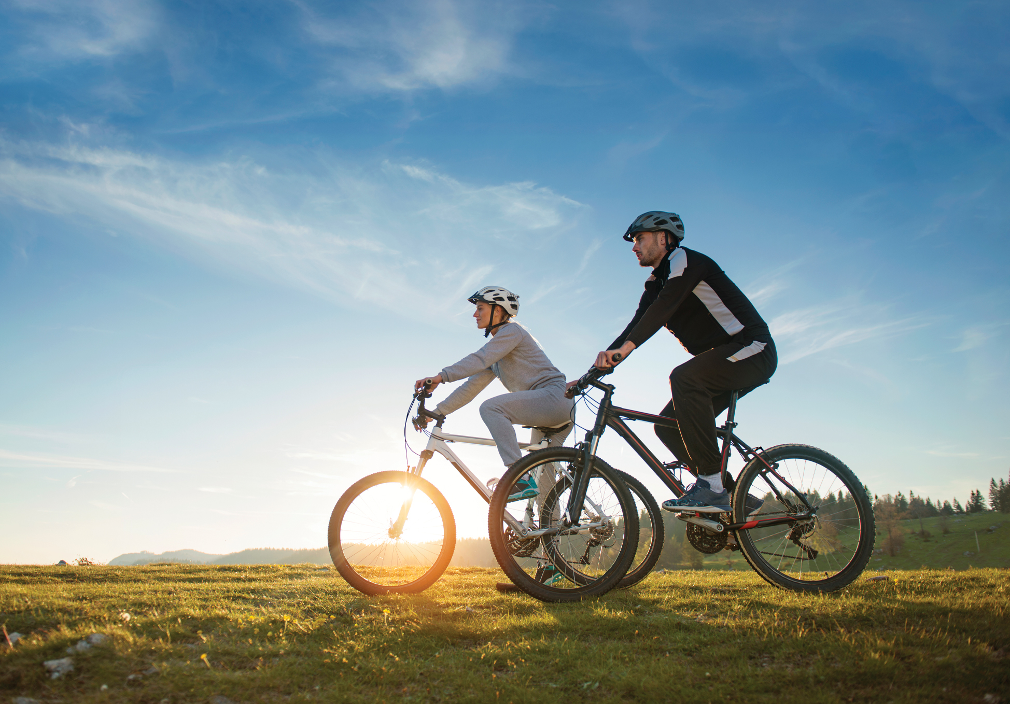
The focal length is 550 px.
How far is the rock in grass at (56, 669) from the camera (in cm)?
324.6
